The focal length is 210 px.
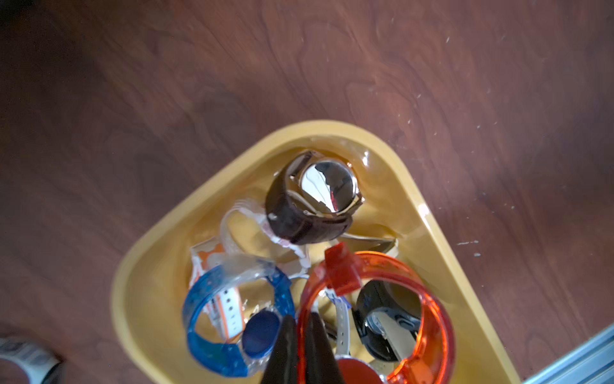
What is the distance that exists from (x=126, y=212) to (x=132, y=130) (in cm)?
5.8

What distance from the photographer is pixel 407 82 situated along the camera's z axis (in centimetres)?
15.7

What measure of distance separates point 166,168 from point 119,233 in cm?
6.3

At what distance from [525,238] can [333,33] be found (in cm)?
23.1

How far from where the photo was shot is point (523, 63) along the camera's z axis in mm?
158

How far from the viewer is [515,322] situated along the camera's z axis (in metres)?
0.211

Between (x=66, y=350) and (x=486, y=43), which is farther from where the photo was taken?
(x=66, y=350)

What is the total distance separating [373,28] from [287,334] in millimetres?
178

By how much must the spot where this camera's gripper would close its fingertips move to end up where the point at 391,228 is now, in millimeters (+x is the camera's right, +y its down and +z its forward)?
(70, -25, 76)

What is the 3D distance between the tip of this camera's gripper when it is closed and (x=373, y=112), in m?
0.135

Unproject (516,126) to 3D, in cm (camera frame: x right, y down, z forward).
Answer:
(16.7, -5.0, 16.8)

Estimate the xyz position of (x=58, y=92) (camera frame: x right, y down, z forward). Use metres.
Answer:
(-0.165, -0.064, 0.144)

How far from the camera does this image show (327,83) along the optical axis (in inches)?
6.04

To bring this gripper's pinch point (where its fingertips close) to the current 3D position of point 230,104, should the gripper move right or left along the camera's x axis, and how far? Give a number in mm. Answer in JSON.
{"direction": "left", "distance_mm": 52}

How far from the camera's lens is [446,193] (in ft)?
0.579

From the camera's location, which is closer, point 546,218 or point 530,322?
point 546,218

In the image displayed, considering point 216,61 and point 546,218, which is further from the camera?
point 546,218

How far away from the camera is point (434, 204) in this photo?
0.178m

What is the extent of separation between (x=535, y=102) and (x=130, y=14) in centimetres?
29.3

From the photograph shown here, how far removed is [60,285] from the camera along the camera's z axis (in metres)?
0.171

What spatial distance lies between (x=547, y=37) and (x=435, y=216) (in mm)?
142

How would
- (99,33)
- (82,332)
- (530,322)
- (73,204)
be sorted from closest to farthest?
(99,33) < (73,204) < (82,332) < (530,322)

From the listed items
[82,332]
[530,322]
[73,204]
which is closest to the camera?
[73,204]

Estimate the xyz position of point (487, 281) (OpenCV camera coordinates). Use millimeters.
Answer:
(170, 75, 198)

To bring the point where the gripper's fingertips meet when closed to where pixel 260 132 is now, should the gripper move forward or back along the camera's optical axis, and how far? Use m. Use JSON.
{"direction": "forward", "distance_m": 0.062}

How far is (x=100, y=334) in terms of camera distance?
0.183m

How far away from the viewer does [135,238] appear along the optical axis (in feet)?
0.548
